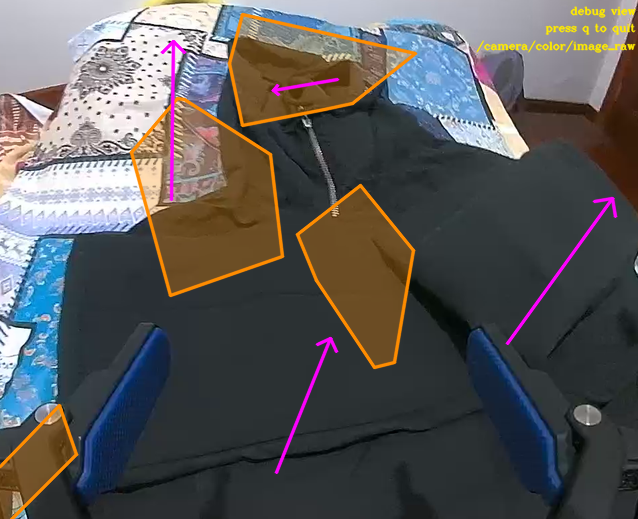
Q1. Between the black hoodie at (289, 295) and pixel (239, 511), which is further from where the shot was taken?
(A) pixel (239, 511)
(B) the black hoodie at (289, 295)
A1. (B) the black hoodie at (289, 295)

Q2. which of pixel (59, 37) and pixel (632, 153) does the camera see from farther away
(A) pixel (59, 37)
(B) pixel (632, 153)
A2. (B) pixel (632, 153)

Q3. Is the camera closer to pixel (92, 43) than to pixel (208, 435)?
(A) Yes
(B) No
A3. (B) No

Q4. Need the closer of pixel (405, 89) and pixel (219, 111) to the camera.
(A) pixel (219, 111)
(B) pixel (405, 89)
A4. (A) pixel (219, 111)

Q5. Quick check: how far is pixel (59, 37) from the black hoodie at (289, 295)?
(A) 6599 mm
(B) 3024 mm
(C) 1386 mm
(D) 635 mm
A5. (C) 1386 mm

